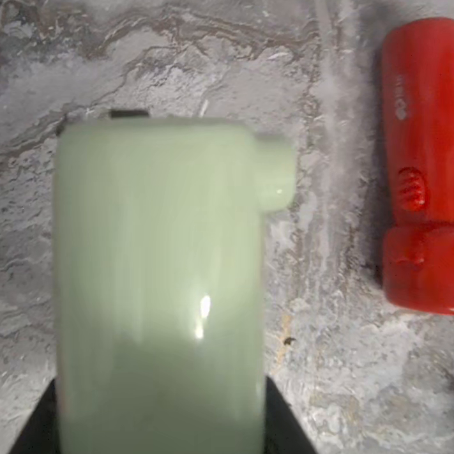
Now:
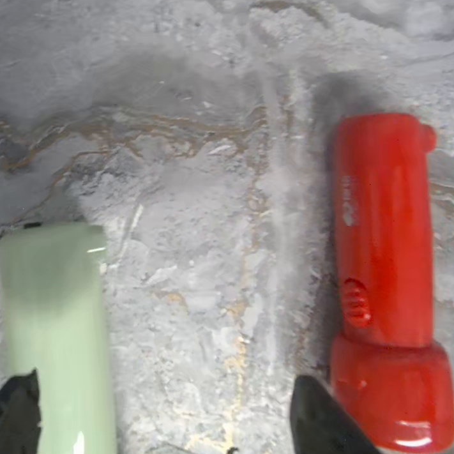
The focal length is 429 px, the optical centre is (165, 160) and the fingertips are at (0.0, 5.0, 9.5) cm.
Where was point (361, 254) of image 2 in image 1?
[415, 142]
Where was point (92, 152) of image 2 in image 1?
[162, 47]
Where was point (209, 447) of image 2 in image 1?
[268, 335]
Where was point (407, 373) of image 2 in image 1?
out of view
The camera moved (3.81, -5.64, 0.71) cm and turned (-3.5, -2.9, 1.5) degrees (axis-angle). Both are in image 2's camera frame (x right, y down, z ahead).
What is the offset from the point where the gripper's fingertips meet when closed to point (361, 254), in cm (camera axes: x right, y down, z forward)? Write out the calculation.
In image 1: (415, 142)
Lens distortion: small
Corrected for the turn = (415, 142) rotated by (3.5, 2.9, -1.5) degrees = (445, 108)
Shift in y = 108 - 254 = -146 px
Pixels from centre = 108 - 160 = -52 px
Depth = (focal length × move down - pixels from centre × move ahead) / shift = (429 × (-5.64) - (-52) × 0.71) / (-146) = (-2419.56 - (-36.92)) / (-146) = -2382.64 / (-146) = 16.3 cm
Right of the camera ≈ 7.5 cm
Down from the camera ≈ 3.3 cm
From the fingertips = (right, down, depth) - fingertips = (7.5, 3.3, 16.3) - (0.0, 5.0, 9.5) = (7.5, -1.7, 6.8) cm
Between the fingers? no
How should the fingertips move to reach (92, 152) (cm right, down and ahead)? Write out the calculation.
In image 1: (162, 47)
Lens distortion: small
Corrected for the turn = (162, 47) rotated by (3.5, 2.9, -1.5) degrees = (181, 18)
Shift in y = 18 - 152 = -134 px
Pixels from centre = 18 - 160 = -142 px
Depth = (focal length × move down - pixels from centre × move ahead) / shift = (429 × (-5.64) - (-142) × 0.71) / (-134) = (-2419.56 - (-100.82)) / (-134) = -2318.74 / (-134) = 17.3 cm
Right of the camera = (x - centre x) × depth / focal length = (92 - 165) × 17.3 / 429 = -2.9 cm
Down from the camera = (y - centre y) × depth / focal length = (152 - 160) × 17.3 / 429 = -0.3 cm
From the fingertips = (right, down, depth) - fingertips = (-2.9, -0.3, 17.3) - (0.0, 5.0, 9.5) = (-2.9, -5.3, 7.8) cm
Between the fingers? no
